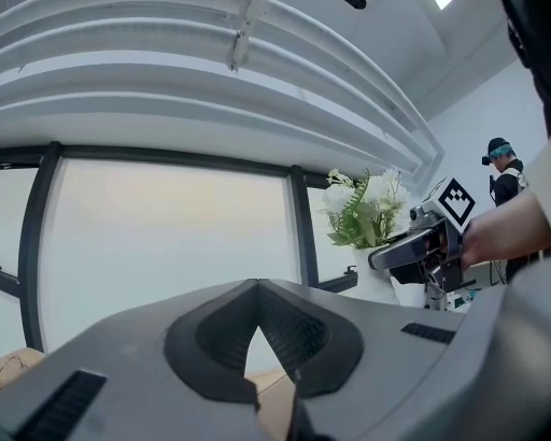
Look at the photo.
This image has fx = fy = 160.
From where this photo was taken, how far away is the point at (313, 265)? The depth is 41.2 inches.
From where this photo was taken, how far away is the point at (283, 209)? The depth is 44.5 inches.
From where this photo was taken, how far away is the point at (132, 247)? The depth is 25.1 inches.
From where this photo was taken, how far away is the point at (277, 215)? The depth is 43.0 inches.
